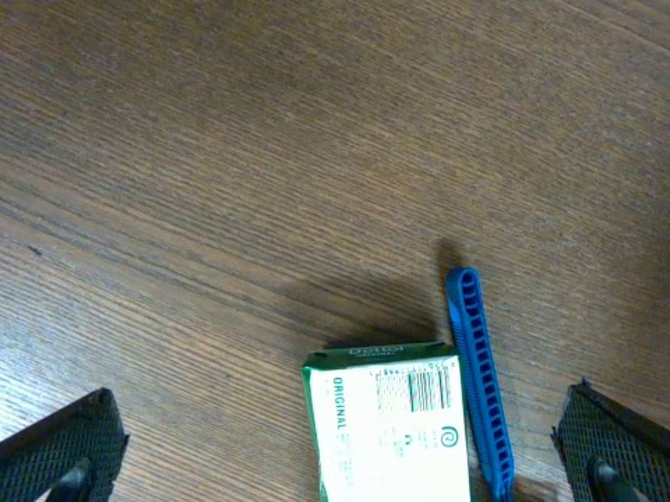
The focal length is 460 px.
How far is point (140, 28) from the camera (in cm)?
18.0
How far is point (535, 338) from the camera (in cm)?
18.2
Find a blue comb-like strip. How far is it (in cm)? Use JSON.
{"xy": [462, 279], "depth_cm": 17.5}
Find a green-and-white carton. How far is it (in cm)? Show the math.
Position in the image: (385, 405)
Opposite edges: (312, 431), (464, 421)
Apparent size = sqrt((464 - 312)^2 + (431 - 421)^2) = 152 px
True size: about 5.2 cm
Depth = focal length * true size / apparent size = 460 * 5.2 / 152 = 15.7 cm
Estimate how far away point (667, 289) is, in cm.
18.2
